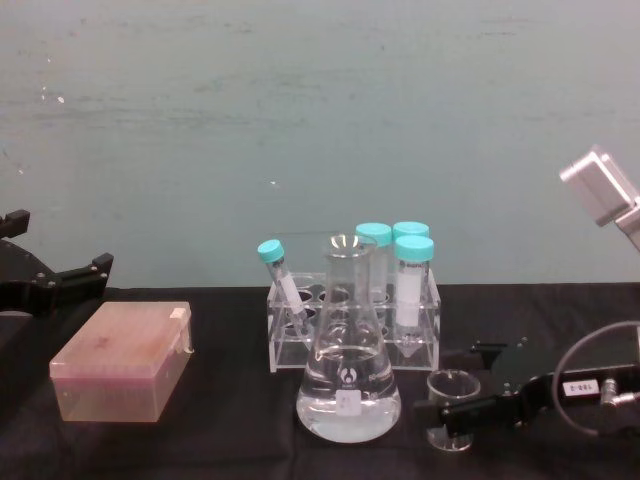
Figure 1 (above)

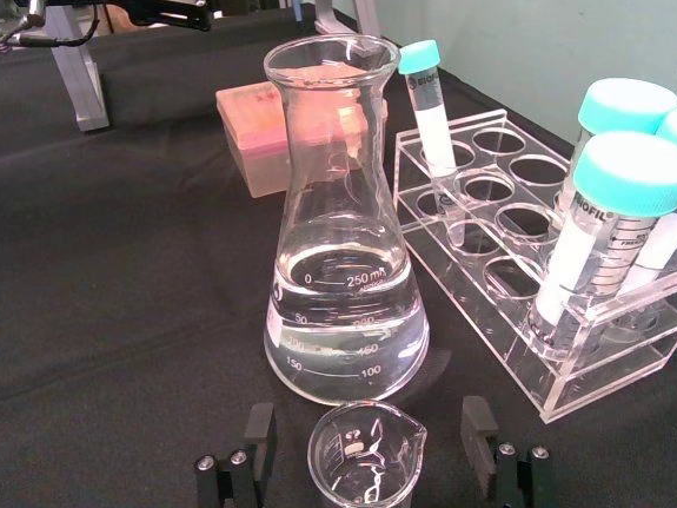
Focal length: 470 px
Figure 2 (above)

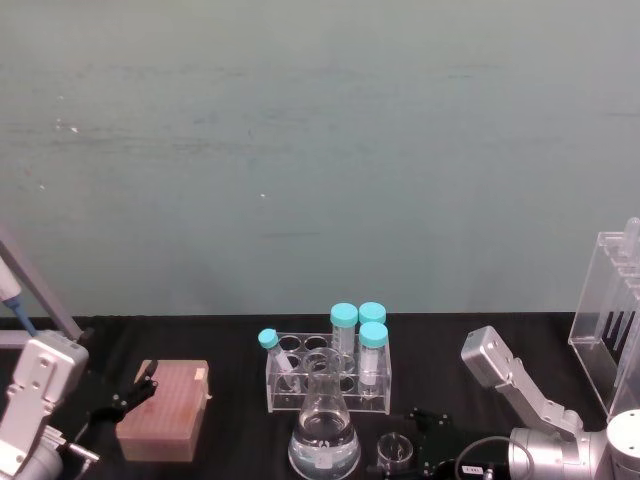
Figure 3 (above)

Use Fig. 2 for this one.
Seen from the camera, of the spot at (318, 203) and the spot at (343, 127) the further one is the spot at (318, 203).
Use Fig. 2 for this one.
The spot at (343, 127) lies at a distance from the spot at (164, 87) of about 438 mm.
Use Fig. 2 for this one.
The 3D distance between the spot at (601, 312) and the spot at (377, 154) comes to 101 mm.
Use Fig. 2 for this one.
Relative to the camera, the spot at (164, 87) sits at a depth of 516 mm.
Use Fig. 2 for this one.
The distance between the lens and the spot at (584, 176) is 154 mm.
